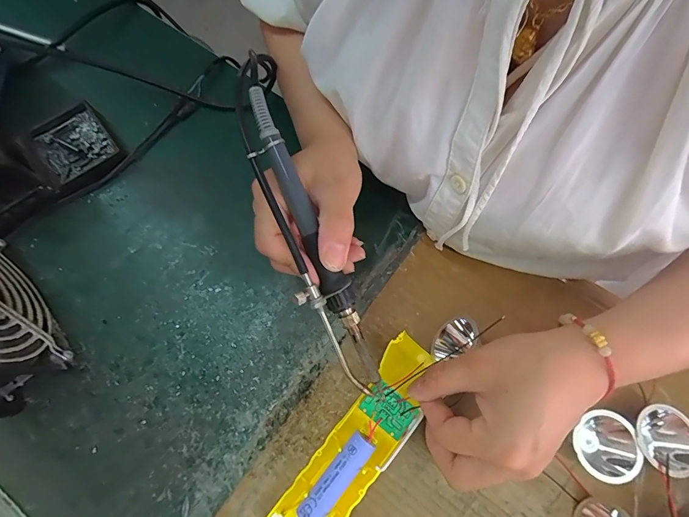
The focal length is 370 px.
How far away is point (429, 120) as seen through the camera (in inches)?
8.82

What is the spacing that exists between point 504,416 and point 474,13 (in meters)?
0.209

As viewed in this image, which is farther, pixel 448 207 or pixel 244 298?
pixel 244 298

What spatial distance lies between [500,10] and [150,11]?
38.5 centimetres

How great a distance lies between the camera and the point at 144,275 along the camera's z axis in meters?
0.313

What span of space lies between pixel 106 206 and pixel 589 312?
408 mm

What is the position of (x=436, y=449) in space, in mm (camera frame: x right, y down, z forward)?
(60, 125, 242)

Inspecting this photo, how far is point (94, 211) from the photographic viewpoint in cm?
32.5

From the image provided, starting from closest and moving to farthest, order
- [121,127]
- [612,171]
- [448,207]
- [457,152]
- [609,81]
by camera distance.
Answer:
[609,81] < [612,171] < [457,152] < [448,207] < [121,127]

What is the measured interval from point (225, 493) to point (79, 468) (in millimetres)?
107

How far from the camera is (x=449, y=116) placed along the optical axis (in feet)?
0.715

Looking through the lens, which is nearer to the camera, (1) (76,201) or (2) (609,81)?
(2) (609,81)

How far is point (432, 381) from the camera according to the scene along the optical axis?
238mm

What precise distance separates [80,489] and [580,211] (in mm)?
379

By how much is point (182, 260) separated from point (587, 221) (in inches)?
11.87

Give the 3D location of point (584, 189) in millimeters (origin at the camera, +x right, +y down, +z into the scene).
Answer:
(131, -38, 201)

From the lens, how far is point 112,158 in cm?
32.9

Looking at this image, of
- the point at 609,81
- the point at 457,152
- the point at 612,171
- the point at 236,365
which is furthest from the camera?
the point at 236,365

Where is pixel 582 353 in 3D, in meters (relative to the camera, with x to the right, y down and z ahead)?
(0.130, 0.052, 0.202)

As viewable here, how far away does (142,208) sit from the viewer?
33.0 cm

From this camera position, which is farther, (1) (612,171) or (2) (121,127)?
(2) (121,127)

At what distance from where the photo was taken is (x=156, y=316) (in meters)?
0.304

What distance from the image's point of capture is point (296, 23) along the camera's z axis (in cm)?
29.4
